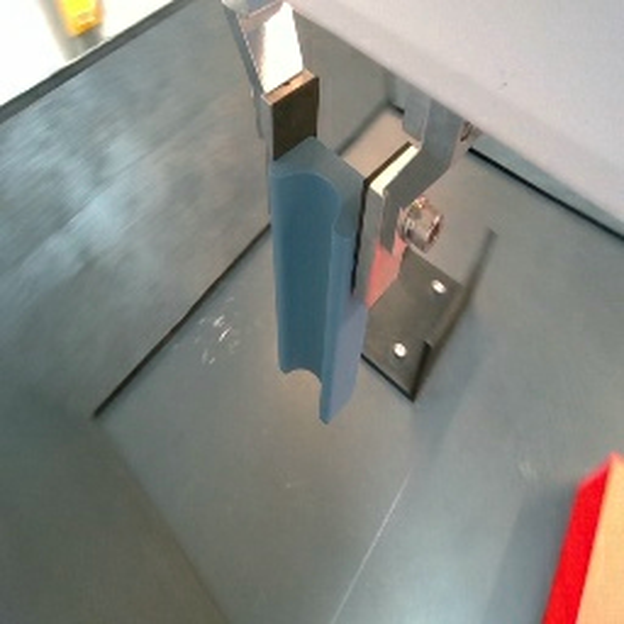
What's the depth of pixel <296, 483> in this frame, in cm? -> about 33.0 cm
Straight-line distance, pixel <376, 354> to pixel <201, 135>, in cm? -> about 26.0 cm
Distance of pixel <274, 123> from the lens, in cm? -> about 12.9 cm
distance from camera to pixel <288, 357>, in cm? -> about 20.4 cm
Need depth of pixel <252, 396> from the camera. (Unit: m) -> about 0.369 m
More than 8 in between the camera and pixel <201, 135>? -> yes
